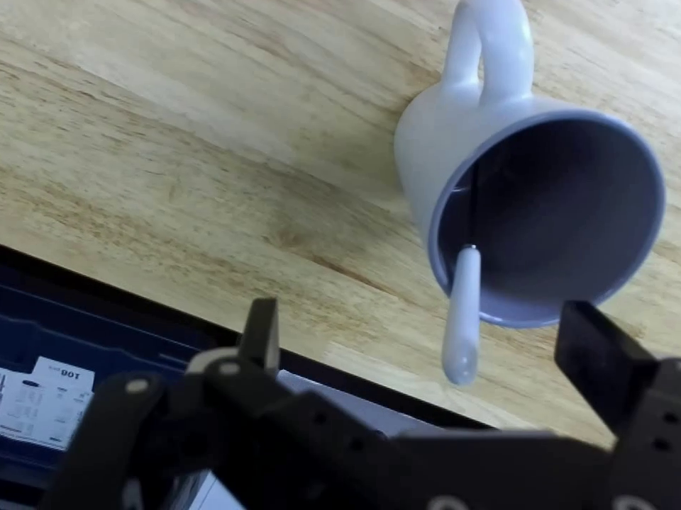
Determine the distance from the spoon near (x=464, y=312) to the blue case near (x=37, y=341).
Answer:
About 56.8 cm
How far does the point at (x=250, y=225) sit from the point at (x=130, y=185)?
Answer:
About 7.3 cm
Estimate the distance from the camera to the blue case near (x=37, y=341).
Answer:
About 58.4 cm
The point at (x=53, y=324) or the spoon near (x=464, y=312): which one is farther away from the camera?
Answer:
The point at (x=53, y=324)
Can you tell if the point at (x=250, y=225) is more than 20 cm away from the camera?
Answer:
Yes
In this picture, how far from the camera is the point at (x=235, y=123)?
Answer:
About 28.7 cm
